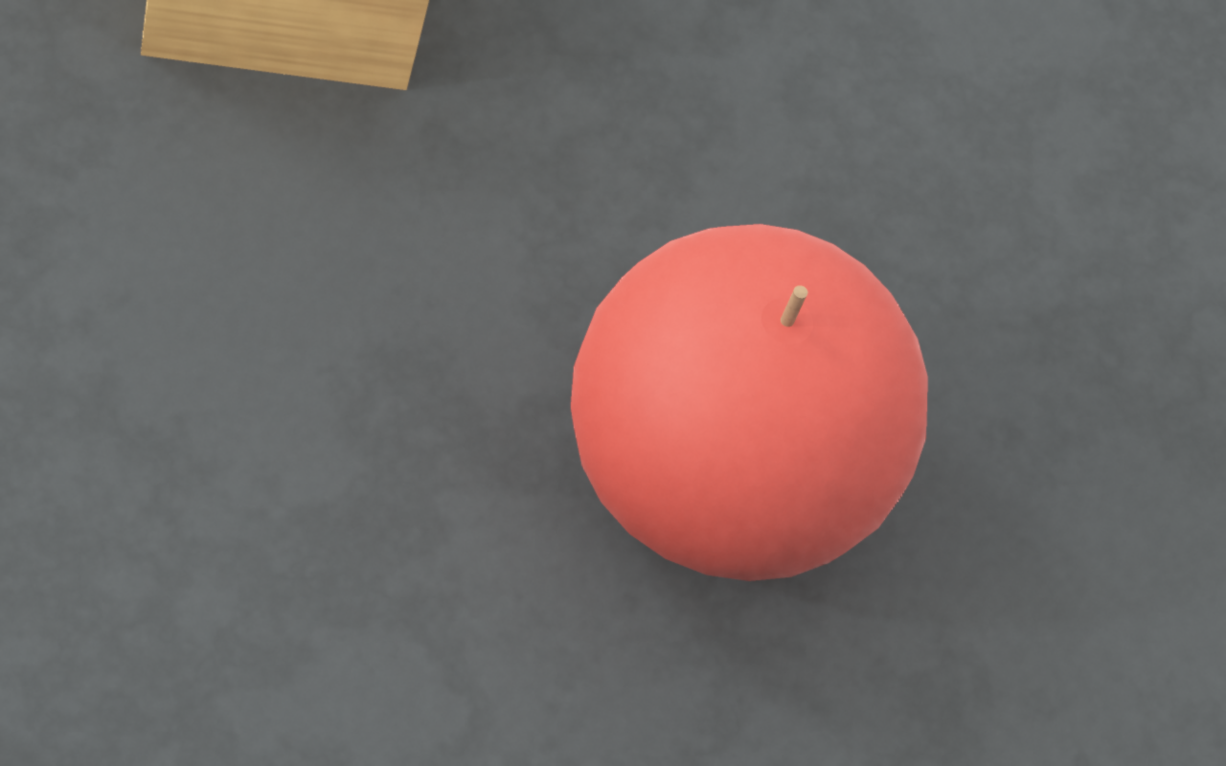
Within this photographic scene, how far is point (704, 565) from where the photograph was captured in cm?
64.7

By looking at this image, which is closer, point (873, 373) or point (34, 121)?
point (873, 373)

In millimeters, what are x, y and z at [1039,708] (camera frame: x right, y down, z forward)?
(80, 61, 673)

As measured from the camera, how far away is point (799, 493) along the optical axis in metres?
0.63

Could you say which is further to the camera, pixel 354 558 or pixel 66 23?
pixel 66 23

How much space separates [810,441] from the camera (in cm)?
62.8

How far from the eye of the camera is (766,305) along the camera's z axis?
2.076ft

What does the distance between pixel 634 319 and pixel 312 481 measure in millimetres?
72

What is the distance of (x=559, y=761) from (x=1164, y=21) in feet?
0.72

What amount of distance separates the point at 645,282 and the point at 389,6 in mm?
86

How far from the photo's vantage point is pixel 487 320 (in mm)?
691

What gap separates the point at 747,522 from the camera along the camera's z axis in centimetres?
63.3

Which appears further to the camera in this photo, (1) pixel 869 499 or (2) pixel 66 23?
(2) pixel 66 23

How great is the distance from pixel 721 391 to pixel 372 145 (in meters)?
0.11

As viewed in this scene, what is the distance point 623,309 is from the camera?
64.3cm

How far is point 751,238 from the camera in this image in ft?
2.12

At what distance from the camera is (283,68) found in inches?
27.87

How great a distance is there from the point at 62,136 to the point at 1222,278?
0.767 ft

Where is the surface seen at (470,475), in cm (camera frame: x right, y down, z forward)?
(-2.7, 1.7, 67.4)

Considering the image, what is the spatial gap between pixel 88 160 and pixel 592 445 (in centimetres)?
12.1

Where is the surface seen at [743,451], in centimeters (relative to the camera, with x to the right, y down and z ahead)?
(2.3, 1.2, 62.7)
